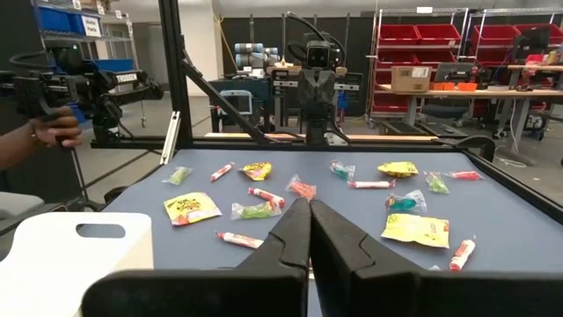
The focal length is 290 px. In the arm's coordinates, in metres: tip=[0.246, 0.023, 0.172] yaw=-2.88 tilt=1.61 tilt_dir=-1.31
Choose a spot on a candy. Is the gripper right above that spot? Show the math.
Candy: pixel (192, 209)
Where the gripper would land: below the picture
Offset right in the picture ≈ -0.164 m
Offset up in the picture ≈ 0.312 m
Picture right, in the arm's axes = (cos(yaw), sin(yaw)) = (cos(-2.88), sin(-2.88)) = (-0.966, -0.259)
Picture up, in the arm's axes = (-sin(yaw), cos(yaw)) = (0.259, -0.966)
Move = offset right · picture right + offset up · picture up = -0.164 · (-0.966, -0.259) + 0.312 · (0.259, -0.966) = (0.239, -0.259) m
Goal = tip + move = (0.246, 0.023) + (0.239, -0.259) = (0.485, -0.236) m
Distance to move = √(0.239² + (-0.259)²) = 0.352 m
Lined up (within 0.02 m)? 0.352 ≥ 0.02, so no
